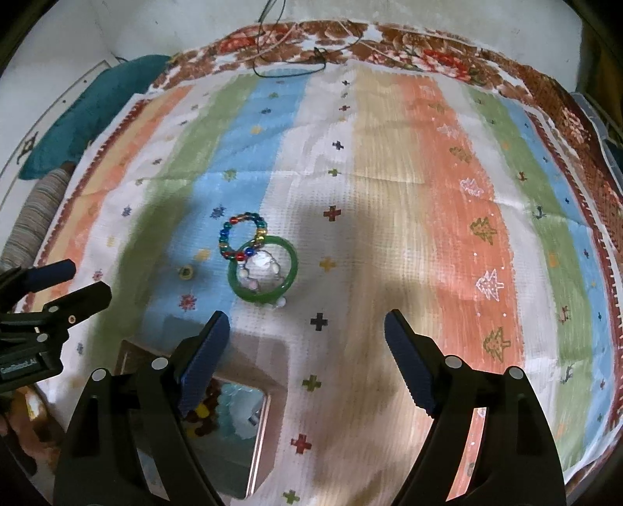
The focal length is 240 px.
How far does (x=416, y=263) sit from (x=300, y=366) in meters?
0.15

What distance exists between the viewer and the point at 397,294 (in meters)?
0.21

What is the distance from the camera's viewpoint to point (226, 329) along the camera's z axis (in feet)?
0.35

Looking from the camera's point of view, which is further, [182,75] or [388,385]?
[182,75]

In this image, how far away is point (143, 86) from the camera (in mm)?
537

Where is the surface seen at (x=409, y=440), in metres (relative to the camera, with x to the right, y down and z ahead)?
(0.086, 0.162, 0.149)

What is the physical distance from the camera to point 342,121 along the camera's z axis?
0.33 meters

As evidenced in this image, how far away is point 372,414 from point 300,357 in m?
0.08

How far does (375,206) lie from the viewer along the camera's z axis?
0.844 ft

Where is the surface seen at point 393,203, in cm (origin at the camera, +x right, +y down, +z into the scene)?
(9.3, -5.8, 25.8)

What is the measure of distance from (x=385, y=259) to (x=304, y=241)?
84 millimetres

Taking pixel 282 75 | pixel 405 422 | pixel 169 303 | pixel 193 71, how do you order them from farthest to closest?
1. pixel 193 71
2. pixel 282 75
3. pixel 169 303
4. pixel 405 422

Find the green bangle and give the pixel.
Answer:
[263,270]

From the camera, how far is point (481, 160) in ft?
0.95

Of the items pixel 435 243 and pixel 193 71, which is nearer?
pixel 435 243

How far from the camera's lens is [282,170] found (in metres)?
0.30

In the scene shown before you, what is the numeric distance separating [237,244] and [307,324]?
0.379 ft

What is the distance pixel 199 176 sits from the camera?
0.31 m
